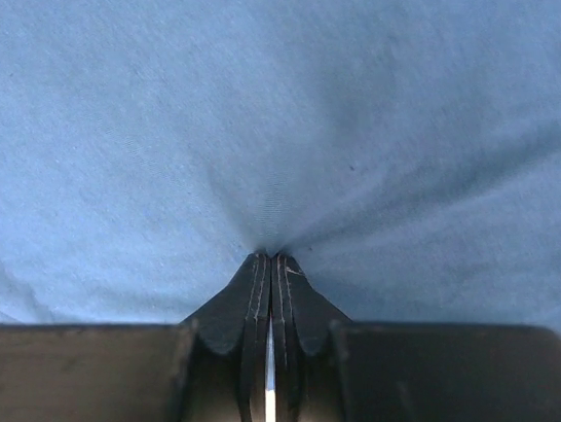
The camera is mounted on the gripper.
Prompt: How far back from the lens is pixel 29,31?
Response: 4.4 in

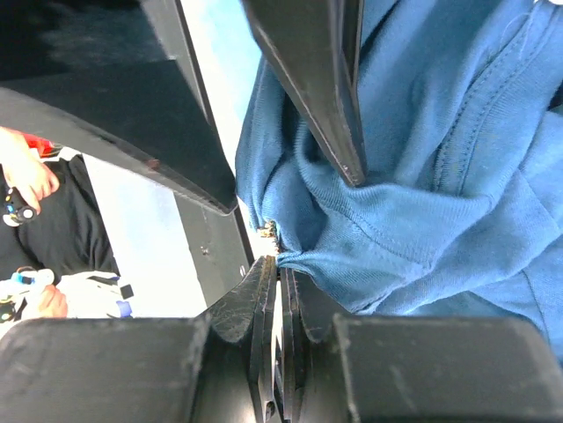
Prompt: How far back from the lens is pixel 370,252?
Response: 4.6 in

